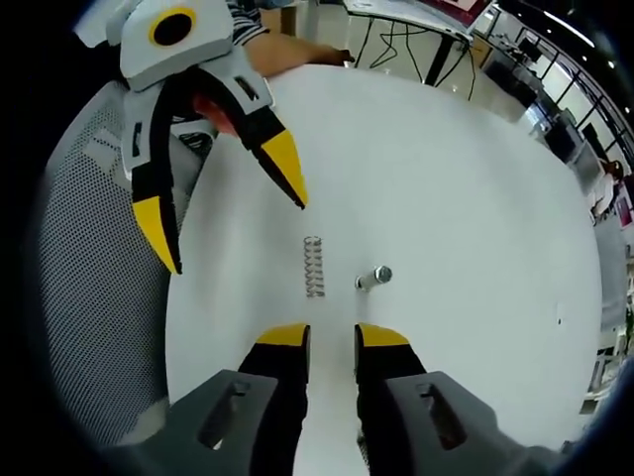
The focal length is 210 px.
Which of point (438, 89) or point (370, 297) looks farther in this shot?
point (438, 89)

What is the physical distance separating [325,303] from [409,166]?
187 millimetres

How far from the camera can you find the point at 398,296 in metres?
0.18

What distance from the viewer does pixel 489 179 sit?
0.24m

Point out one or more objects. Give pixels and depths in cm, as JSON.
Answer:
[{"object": "bare metal pin", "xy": [375, 277], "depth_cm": 12.8}]

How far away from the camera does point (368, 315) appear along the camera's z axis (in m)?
0.17

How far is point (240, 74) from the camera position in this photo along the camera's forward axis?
3.81 inches

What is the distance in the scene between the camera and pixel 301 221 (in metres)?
0.20

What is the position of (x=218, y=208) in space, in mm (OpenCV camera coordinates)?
(-113, -29, 203)

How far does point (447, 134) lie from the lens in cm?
26.7

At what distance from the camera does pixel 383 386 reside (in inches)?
2.06

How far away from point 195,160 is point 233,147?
5.2 cm

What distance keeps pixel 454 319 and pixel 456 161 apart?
21.5 cm

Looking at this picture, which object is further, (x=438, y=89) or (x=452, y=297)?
(x=438, y=89)

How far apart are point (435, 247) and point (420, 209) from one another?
1.75 inches

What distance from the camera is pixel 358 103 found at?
274 mm

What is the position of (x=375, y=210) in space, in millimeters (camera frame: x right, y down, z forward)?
(52, -26, 209)

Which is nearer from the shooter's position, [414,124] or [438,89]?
[414,124]
